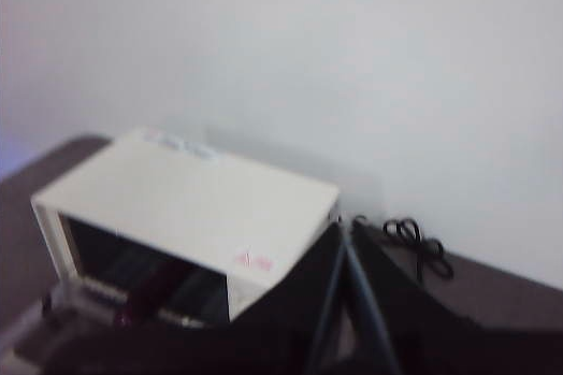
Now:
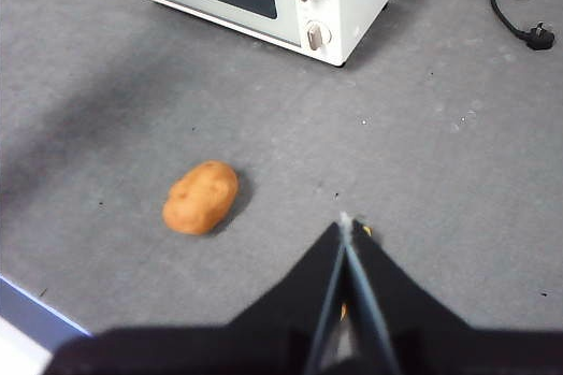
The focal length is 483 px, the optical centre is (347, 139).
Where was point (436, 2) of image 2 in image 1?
hidden
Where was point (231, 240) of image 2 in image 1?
out of view
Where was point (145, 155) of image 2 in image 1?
out of view
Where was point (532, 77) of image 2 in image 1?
out of view
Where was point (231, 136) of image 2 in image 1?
out of view
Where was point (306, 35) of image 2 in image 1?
hidden
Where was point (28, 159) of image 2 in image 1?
out of view
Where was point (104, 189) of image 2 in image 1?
out of view
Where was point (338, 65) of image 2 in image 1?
hidden
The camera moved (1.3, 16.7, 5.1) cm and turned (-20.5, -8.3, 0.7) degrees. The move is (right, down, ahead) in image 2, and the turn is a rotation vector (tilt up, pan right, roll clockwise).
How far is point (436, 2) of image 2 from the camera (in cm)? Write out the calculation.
Same point in image 1: hidden, so can't triangulate
Estimated depth: about 78.6 cm
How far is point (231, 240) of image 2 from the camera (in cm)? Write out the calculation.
Same point in image 1: out of view, so can't triangulate
Estimated depth: about 54.7 cm
